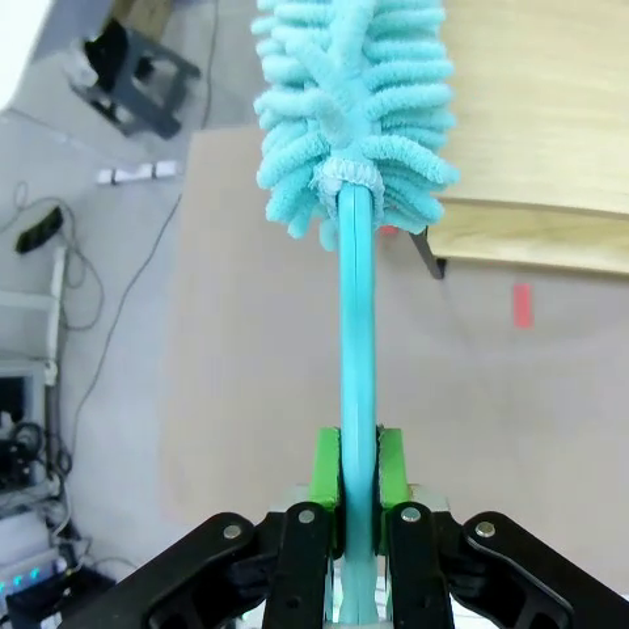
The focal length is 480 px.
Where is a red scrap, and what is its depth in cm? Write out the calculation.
Position in the image: (523, 305)
Opposite edges: (523, 283), (523, 328)
Apparent size = 328 − 283 = 45 px
Physical size ≈ 5.4 cm
Distance = focal length × physical size / apparent size = 480 × 5.4 / 45 = 57.6 cm
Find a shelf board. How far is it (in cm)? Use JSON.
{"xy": [608, 118], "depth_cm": 21.5}
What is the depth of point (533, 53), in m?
0.226
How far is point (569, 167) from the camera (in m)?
0.221
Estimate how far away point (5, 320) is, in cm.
189.8
